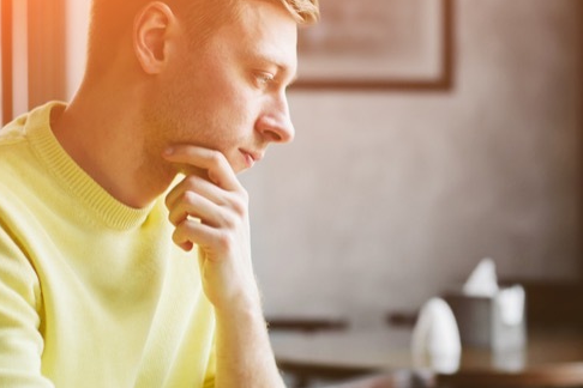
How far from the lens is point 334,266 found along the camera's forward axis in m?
4.69

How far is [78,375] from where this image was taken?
50.6 inches

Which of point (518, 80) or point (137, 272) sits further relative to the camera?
point (518, 80)

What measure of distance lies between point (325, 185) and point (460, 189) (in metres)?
0.53

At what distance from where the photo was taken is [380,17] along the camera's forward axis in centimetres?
468

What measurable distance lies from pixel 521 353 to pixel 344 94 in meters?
1.62

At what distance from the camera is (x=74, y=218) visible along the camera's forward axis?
1.32m

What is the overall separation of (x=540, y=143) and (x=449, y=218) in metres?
0.46

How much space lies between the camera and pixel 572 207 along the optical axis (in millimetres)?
4757

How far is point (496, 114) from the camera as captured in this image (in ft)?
15.5

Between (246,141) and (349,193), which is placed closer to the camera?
(246,141)

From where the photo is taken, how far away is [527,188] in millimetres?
4737

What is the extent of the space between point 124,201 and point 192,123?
12 centimetres

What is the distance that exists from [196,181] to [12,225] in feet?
0.70

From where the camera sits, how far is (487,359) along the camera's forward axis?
322 centimetres

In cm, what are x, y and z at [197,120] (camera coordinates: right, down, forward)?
(-10, -8, 132)

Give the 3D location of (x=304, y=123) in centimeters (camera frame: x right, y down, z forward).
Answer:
(5, -26, 465)

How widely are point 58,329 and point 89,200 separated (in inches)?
6.2

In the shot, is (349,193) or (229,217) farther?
(349,193)

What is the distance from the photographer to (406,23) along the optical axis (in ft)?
15.4

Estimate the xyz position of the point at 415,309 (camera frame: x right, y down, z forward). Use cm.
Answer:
(48, 44, 469)
